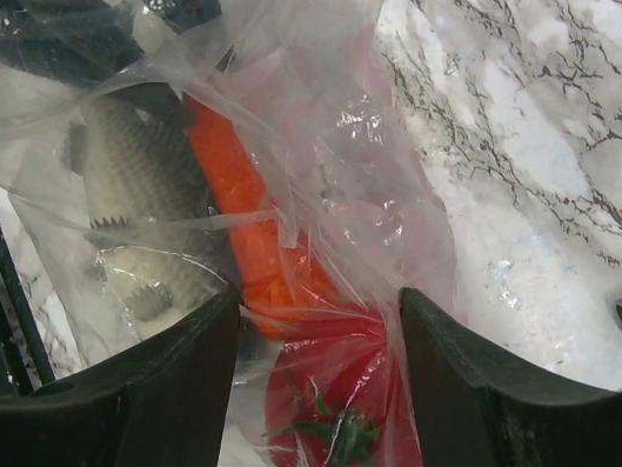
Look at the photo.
What's the camera depth reading for the point at <166, 104>?
Roughly 191 millimeters

How far is the point at <366, 317> from me, looking through this camera?
Roughly 162 millimeters

The point at <576, 289>: less than 500 millimeters from camera? (yes/no)
Yes

Can you tell how much farther the camera is from the point at <470, 182> than from the point at <161, 345>?
Roughly 116 millimeters

What distance is the point at <268, 8> from the camera at?
Roughly 229 millimeters

